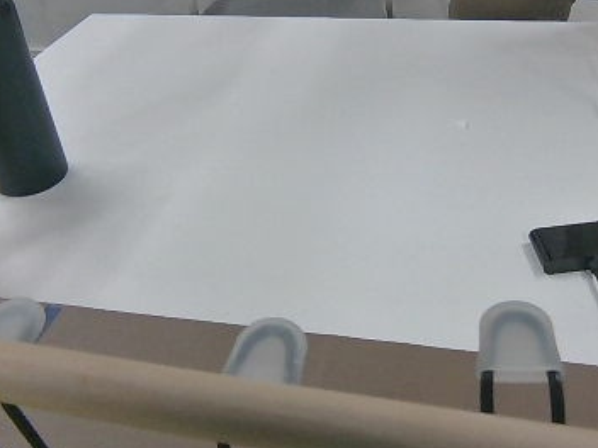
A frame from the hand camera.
Out of the spot at pixel (216, 138) and the spot at pixel (192, 272), closest to the camera is the spot at pixel (192, 272).
Of the spot at pixel (162, 55) and the spot at pixel (36, 252), the more distant from the viewpoint is the spot at pixel (162, 55).
The estimated depth of the spot at pixel (551, 107) from the camera is 32 in.
Of the pair the spot at pixel (500, 196) and the spot at pixel (101, 445), the one farther out is the spot at pixel (500, 196).
Going straight from the spot at pixel (162, 55) to the spot at pixel (551, 107) covers 20 in.
The estimated distance from the spot at pixel (192, 272) to the spot at pixel (101, 445) is 11 in.
